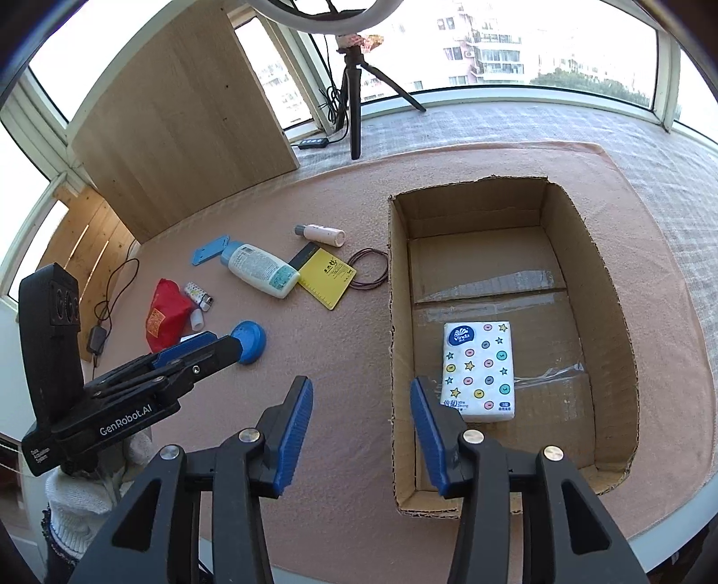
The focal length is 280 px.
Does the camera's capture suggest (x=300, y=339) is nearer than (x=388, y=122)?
Yes

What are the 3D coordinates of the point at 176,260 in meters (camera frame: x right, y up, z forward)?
(-0.367, 0.103, 0.458)

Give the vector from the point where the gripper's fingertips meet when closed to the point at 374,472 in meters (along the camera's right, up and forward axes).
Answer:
(0.010, -0.097, 0.073)

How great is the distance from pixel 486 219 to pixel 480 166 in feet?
0.410

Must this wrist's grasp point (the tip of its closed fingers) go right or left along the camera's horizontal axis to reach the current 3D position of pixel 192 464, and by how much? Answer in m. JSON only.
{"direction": "left", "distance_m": 0.052}

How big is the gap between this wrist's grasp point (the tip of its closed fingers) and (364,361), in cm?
12.0

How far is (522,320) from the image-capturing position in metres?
0.212

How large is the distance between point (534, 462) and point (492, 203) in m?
0.239

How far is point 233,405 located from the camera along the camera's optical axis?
0.894ft

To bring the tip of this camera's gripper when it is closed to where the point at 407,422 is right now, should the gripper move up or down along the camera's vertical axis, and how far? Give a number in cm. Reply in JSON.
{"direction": "down", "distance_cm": 4.0}

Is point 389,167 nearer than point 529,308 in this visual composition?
No

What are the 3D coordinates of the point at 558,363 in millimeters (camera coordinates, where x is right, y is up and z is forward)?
(165, -43, 186)

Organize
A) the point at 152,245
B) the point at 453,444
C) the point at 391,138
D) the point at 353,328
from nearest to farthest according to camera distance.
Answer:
the point at 453,444, the point at 353,328, the point at 391,138, the point at 152,245

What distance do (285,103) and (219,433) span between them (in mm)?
607

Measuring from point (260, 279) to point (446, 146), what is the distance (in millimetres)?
324

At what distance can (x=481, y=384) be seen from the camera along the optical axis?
0.571 feet

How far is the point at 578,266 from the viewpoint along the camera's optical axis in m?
0.184

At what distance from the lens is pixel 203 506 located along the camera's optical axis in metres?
0.225

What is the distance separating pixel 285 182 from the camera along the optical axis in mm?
439

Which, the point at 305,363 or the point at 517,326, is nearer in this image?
the point at 517,326

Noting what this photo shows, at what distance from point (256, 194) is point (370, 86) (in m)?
0.324

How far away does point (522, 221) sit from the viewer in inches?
9.53

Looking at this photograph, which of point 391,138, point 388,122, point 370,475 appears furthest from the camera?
point 388,122

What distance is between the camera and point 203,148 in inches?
15.62

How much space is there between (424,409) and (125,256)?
35.86 inches

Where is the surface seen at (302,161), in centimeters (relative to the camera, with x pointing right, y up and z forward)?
(-10.7, 27.9, 45.3)

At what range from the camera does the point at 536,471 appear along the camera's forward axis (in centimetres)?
6.0
